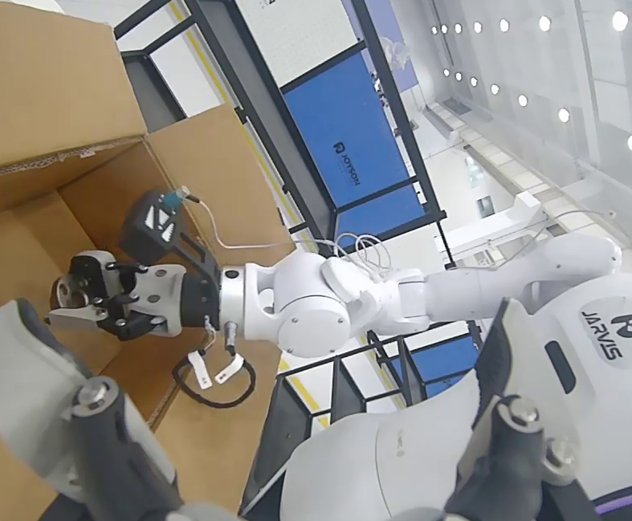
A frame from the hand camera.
### Range to the flange at (x=78, y=291) (cm)? Answer in JSON.
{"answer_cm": 38}

### Range to the surface at (x=456, y=72) (cm)? Answer in JSON.
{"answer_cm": 669}

### Range to the surface at (x=222, y=89) (cm)? Answer in JSON.
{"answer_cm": 287}

### Range to the surface at (x=325, y=348) (cm)? Answer in JSON.
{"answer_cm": 39}

### Range to the surface at (x=536, y=107) (cm)? Answer in JSON.
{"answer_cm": 590}

